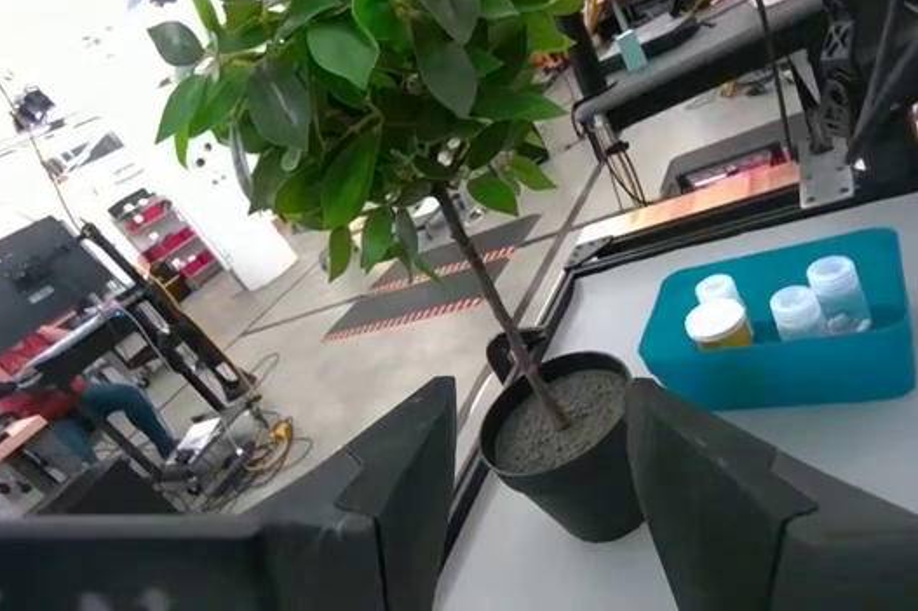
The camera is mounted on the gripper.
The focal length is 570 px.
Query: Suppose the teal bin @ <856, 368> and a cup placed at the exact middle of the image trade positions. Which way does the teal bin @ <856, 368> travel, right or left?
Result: left
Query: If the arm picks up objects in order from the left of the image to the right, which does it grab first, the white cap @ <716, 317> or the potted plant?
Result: the potted plant
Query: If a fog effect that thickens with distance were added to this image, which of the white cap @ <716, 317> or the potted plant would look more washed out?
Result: the white cap
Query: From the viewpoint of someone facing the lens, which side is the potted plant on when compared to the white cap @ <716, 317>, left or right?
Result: right
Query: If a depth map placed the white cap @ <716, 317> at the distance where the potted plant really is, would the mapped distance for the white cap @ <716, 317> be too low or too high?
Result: too low
